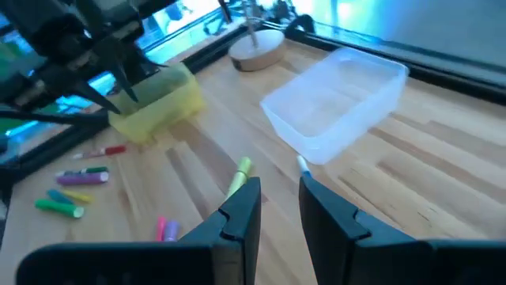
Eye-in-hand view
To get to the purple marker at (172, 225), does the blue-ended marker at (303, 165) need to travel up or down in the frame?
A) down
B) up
A
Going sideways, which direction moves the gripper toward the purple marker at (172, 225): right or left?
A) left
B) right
A
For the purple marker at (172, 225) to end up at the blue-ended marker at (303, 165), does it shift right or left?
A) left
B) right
B
